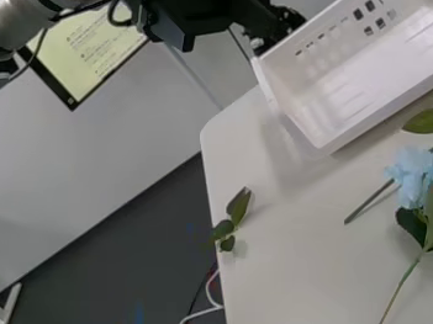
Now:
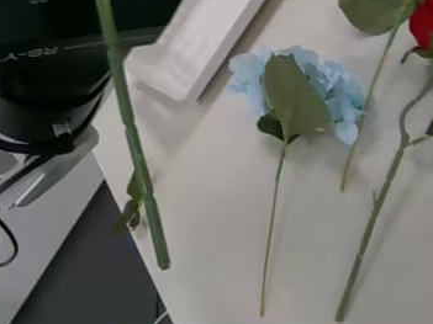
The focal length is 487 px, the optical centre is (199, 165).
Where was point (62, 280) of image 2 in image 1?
[113, 237]
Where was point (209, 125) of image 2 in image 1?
[336, 183]
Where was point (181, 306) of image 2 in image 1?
out of view
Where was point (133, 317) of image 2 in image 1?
[167, 303]
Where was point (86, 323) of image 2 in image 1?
[121, 288]
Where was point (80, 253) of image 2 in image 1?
[139, 220]
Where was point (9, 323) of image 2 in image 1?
[52, 255]
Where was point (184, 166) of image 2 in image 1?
[295, 214]
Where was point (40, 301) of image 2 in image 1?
[86, 247]
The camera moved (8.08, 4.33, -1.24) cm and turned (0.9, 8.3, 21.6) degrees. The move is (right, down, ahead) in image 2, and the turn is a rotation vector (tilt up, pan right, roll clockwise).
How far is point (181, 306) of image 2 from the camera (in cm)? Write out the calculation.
In image 1: out of view, so can't triangulate
Estimated depth ≈ 60.4 cm
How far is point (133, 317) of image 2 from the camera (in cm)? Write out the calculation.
In image 1: (167, 303)
Lens distortion: small
Corrected for the turn = (167, 303) rotated by (-0.9, -8.3, -21.6) degrees = (152, 328)
Parallax in x = 152 − 133 = 19 px
Pixels from centre = 152 − 199 = -47 px
Depth = (focal length × move right − pixels from centre × move ahead) / parallax = (487 × 8.08 − (-47) × (-1.24)) / 19 = (3934.96 − 58.28) / 19 = 3876.68 / 19 = 204.0 cm
